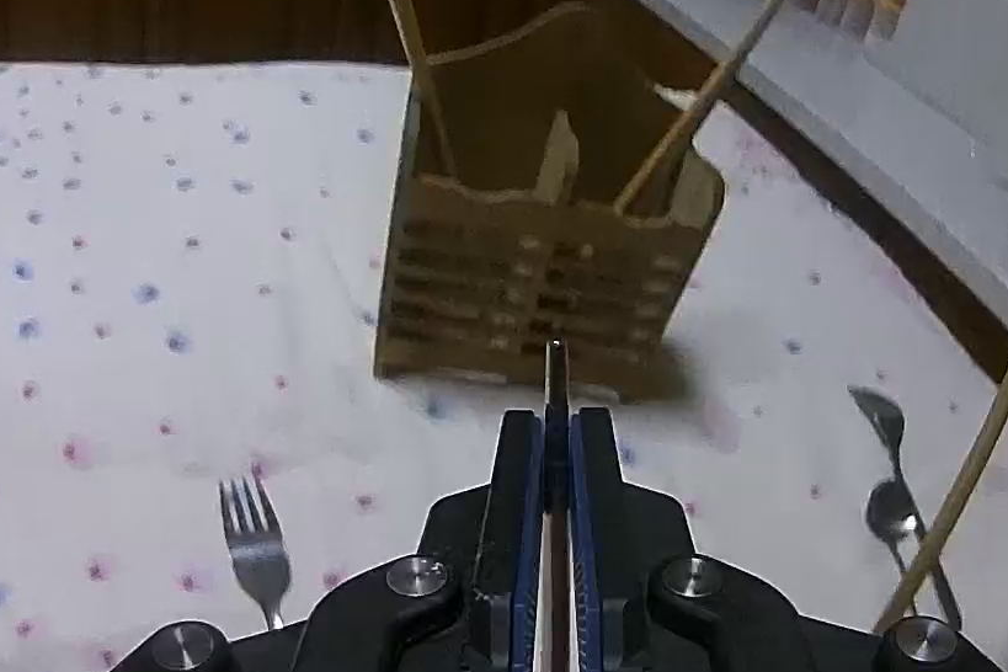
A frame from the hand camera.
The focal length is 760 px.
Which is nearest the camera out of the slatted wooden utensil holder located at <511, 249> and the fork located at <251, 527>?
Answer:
the fork
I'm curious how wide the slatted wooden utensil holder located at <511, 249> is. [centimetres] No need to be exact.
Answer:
approximately 15cm
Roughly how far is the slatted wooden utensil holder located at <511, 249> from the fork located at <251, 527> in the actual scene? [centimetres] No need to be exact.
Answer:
approximately 17cm
